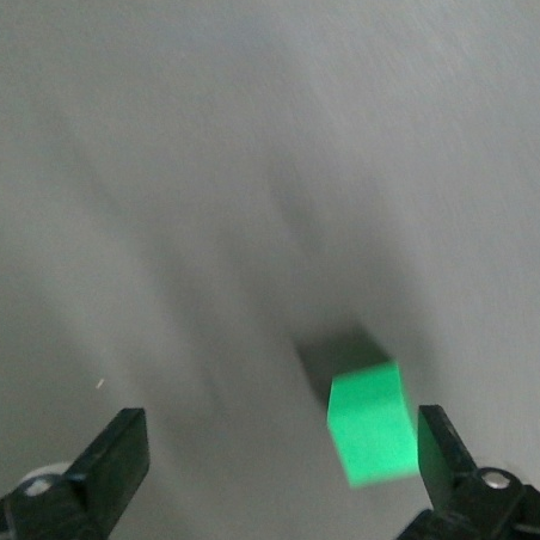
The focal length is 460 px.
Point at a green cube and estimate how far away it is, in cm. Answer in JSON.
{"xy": [372, 424], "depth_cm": 20.3}
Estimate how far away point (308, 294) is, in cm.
22.7
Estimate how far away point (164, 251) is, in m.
0.23
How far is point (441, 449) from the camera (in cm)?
12.1
